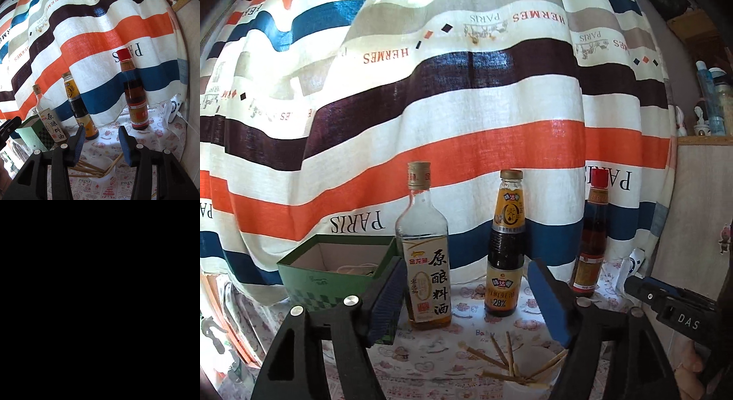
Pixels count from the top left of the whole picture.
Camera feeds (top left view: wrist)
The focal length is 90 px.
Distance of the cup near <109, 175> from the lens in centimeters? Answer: 20.5 cm
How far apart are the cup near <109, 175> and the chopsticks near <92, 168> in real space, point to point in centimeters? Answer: 7.6 cm
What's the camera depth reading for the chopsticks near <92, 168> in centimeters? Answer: 25.7 cm
